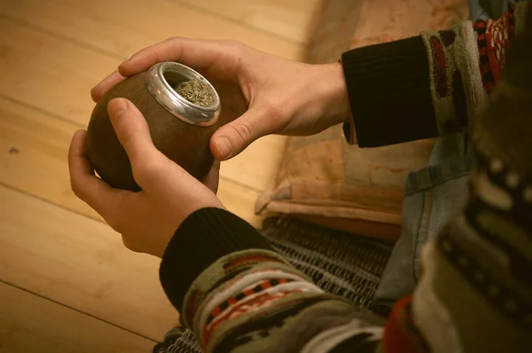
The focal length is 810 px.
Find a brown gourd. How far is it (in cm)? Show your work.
Location: (163, 124)
Edges: (89, 154), (218, 96)
Size in the image = sqrt((218 - 89)**2 + (154 - 96)**2) = 141 px
Real size ~ 10.1 cm
Distance from the camera = focal length * real size / size in the image = 810 * 10.1 / 141 = 58.0 cm
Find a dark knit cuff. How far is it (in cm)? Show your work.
Location: (203, 248)
Edges: (160, 280), (243, 220)
Size in the image = sqrt((243 - 160)**2 + (280 - 220)**2) = 102 px
Real size ~ 6.7 cm
Distance from the camera = focal length * real size / size in the image = 810 * 6.7 / 102 = 53.2 cm
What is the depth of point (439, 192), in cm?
66.6
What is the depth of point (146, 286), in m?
0.78
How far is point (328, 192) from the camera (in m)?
0.77
